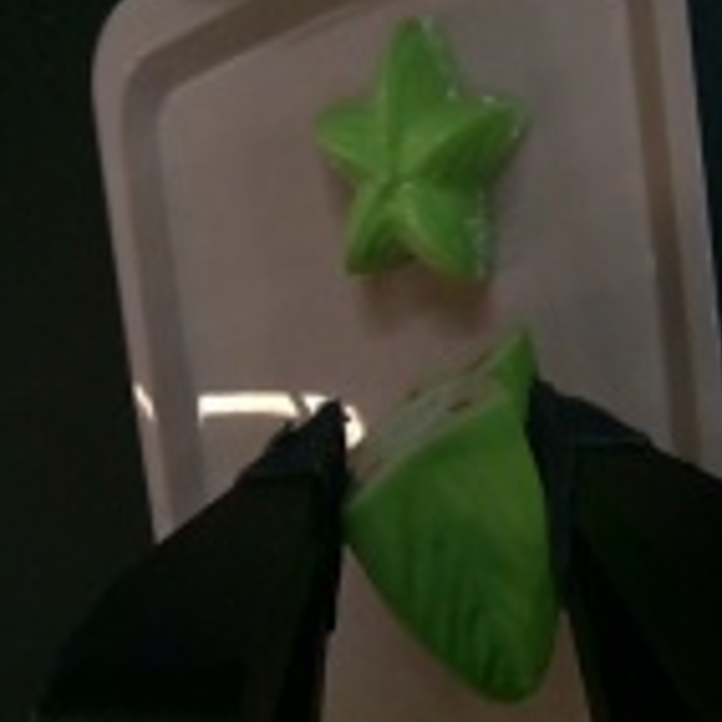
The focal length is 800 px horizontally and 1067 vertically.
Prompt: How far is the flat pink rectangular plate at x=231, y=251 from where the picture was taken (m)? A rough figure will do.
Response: 0.18 m

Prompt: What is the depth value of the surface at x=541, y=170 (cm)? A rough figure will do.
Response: 15 cm

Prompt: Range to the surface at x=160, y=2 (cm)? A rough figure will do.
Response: 17 cm

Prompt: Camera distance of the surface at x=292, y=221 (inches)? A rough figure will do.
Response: 7 in

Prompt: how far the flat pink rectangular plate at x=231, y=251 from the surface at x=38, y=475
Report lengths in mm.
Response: 74 mm

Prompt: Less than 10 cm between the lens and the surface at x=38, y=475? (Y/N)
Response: N

